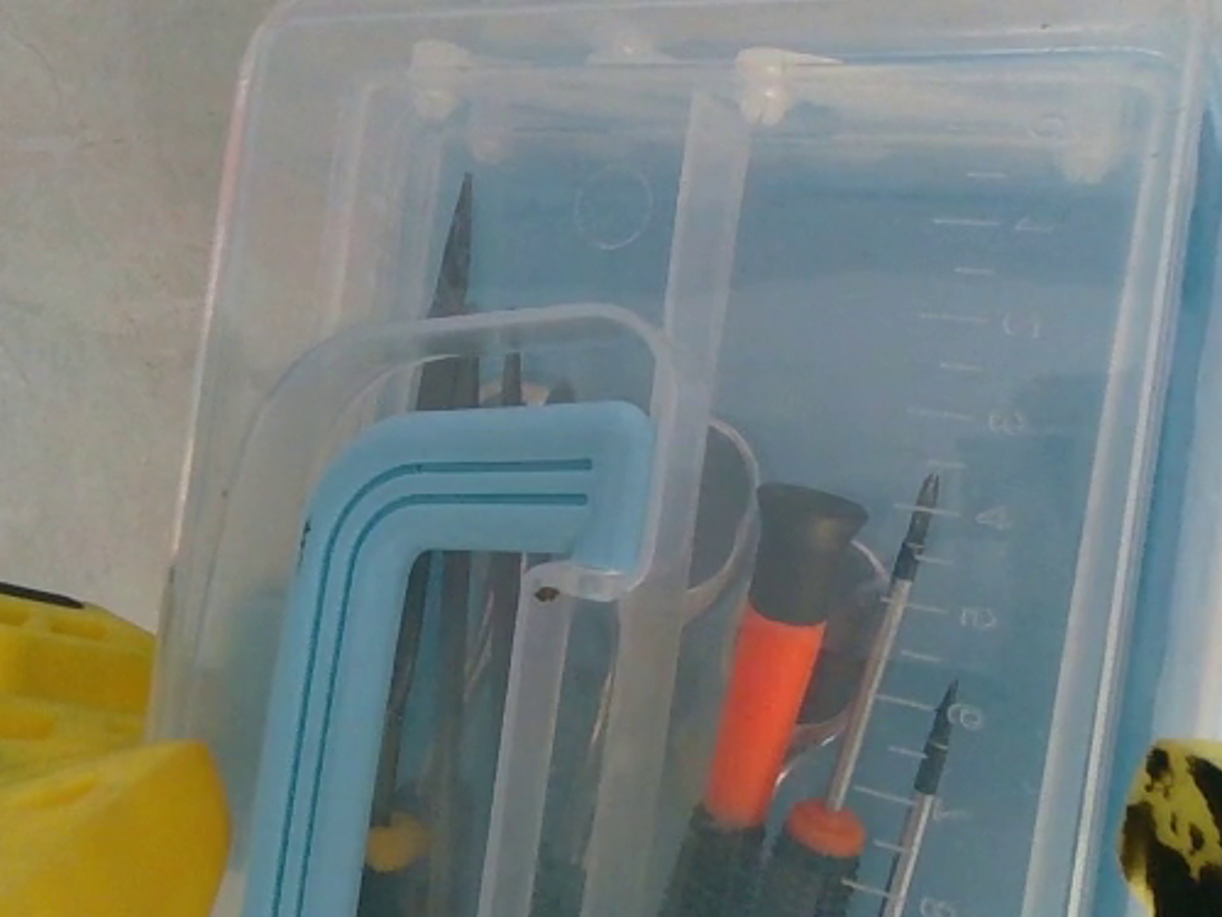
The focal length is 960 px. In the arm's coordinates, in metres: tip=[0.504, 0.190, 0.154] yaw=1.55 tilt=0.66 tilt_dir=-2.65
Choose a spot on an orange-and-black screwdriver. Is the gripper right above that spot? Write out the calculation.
Orange-and-black screwdriver: pixel (771, 693)
Going straight down, the gripper lands at: (794, 709)
Gap right in the image ≈ -0.003 m
Gap up in the image ≈ 0.002 m
Image right, in the arm's axes = (cos(yaw), sin(yaw)) = (cos(1.55), sin(1.55)) = (0.021, 1.000)
Image up, in the arm's axes = (-sin(yaw), cos(yaw)) = (-1.000, 0.021)
Move = gap right · image right + gap up · image up = -0.003 · (0.021, 1.000) + 0.002 · (-1.000, 0.021) = (-0.002, -0.003) m
New position = tip + move = (0.504, 0.190) + (-0.002, -0.003) = (0.502, 0.187) m
Length of the move = √((-0.002)² + (-0.003)²) = 0.004 m
Lined up (within 0.02 m)? 0.004 < 0.02, so yes
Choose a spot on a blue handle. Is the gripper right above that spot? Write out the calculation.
Blue handle: pixel (468, 480)
Going straight down, the gripper lands at: (794, 709)
Gap right in the image ≈ -0.036 m
Gap up in the image ≈ 0.031 m
Image right, in the arm's axes = (cos(yaw), sin(yaw)) = (cos(1.55), sin(1.55)) = (0.021, 1.000)
Image up, in the arm's axes = (-sin(yaw), cos(yaw)) = (-1.000, 0.021)
Move = gap right · image right + gap up · image up = -0.036 · (0.021, 1.000) + 0.031 · (-1.000, 0.021) = (-0.032, -0.035) m
New position = tip + move = (0.504, 0.190) + (-0.032, -0.035) = (0.472, 0.155) m
Length of the move = √((-0.032)² + (-0.035)²) = 0.047 m
Lined up (within 0.02 m)? 0.047 ≥ 0.02, so no
